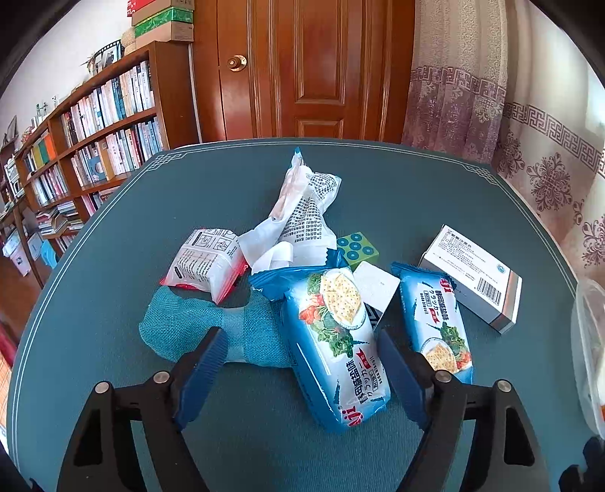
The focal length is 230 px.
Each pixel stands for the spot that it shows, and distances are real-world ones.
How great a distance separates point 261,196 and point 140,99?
854 millimetres

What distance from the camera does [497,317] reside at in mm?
136

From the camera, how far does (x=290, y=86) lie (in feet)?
2.22

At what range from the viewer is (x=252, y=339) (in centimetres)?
11.8

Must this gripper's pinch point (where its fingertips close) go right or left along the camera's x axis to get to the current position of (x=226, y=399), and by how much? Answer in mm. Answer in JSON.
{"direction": "left", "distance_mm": 48}

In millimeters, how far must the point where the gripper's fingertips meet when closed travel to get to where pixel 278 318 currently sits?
19

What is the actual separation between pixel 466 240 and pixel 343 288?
156 mm

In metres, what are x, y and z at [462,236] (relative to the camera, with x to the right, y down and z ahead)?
(0.152, -0.028, 0.185)

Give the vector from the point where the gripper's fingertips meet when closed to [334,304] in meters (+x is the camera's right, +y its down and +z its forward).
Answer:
(0.015, -0.017, -0.022)

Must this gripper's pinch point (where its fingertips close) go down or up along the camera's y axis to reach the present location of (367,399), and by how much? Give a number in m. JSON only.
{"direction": "down", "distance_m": 0.032}

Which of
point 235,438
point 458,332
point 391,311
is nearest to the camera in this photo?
point 235,438

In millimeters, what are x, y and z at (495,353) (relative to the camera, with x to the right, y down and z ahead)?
(153, 70, 129)

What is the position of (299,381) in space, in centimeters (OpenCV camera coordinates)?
(-0.2, 6.1, 11.2)

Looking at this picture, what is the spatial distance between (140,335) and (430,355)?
206mm

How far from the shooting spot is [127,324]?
150 mm

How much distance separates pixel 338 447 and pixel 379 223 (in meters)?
0.20

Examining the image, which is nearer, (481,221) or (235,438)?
(235,438)

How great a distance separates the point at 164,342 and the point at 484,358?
0.715 ft

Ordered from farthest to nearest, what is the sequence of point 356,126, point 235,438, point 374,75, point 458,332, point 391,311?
1. point 356,126
2. point 374,75
3. point 391,311
4. point 458,332
5. point 235,438

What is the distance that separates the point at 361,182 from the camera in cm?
28.1

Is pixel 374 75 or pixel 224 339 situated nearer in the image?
pixel 224 339

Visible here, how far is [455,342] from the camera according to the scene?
0.12 meters

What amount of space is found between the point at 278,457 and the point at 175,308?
4.14 inches

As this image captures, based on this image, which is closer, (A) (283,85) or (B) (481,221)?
(B) (481,221)

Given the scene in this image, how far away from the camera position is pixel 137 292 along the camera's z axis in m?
0.17

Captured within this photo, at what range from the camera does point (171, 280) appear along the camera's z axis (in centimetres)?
16.6

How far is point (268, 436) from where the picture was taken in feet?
0.35
